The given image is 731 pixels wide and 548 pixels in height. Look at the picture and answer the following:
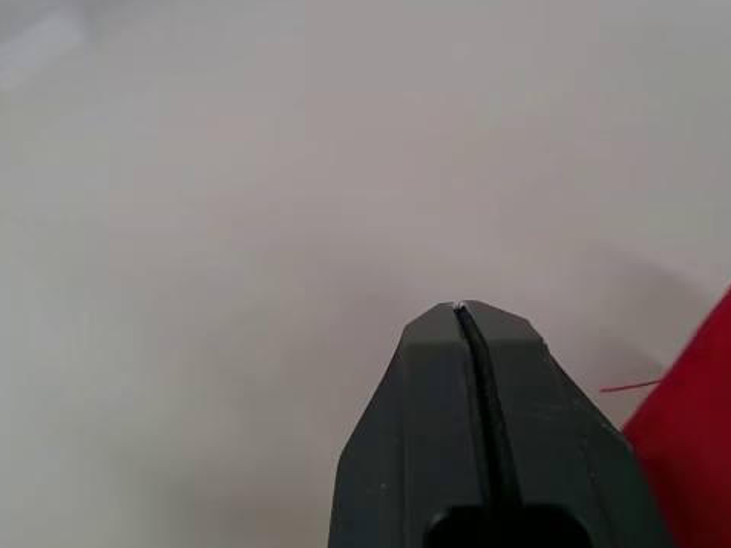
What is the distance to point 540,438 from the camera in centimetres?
6.1

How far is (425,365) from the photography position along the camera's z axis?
7.1cm

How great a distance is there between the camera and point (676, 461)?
77mm

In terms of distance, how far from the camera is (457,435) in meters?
0.06

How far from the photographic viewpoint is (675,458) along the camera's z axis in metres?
0.08

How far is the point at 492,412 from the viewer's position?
6.5 centimetres

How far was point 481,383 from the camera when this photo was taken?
0.07m

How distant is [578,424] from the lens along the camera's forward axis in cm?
6.4
